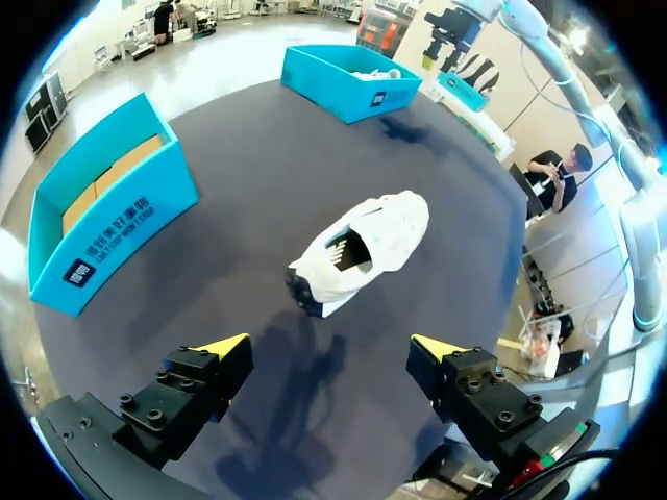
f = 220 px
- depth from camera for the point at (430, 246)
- In this image, the depth of the point at (430, 246) is roughly 42.1cm.
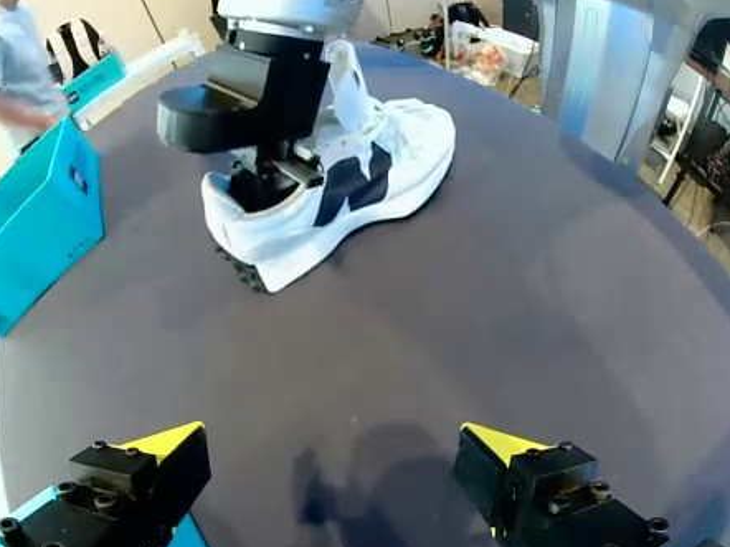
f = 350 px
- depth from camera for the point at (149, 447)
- In this image, the depth of the point at (149, 447) is roughly 7.5cm.
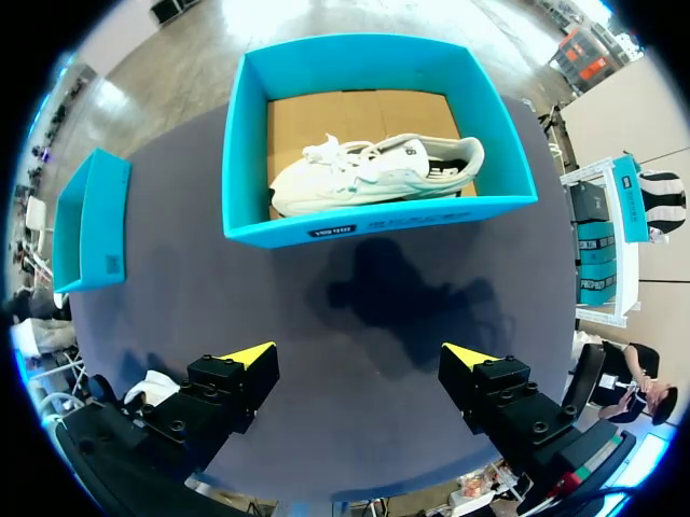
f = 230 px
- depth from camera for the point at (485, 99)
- In this image, the depth of the point at (485, 99) is roughly 24.5cm.
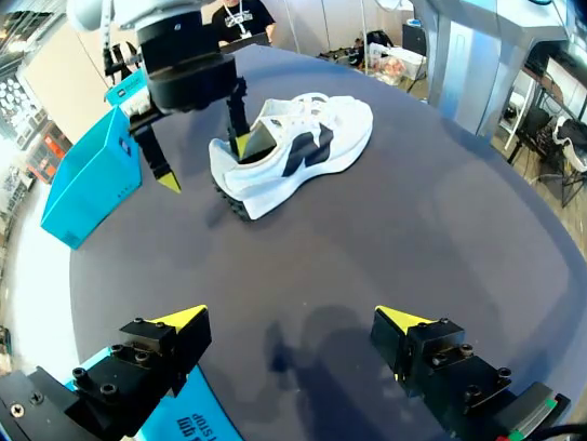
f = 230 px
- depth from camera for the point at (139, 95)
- In this image, the depth of the point at (139, 95) is roughly 121.5cm.
